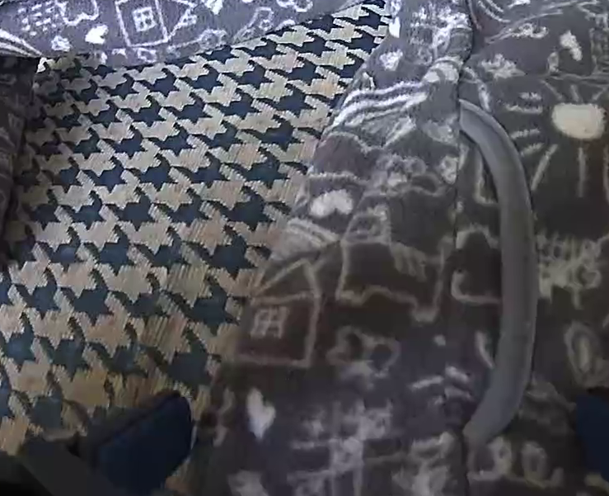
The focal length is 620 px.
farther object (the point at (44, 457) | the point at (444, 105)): the point at (444, 105)
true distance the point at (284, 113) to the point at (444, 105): 0.09 metres
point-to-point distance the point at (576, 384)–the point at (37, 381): 0.17 metres
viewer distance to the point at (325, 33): 0.30 metres
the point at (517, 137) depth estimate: 0.18 metres
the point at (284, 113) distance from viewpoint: 0.26 metres
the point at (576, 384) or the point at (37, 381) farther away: the point at (37, 381)
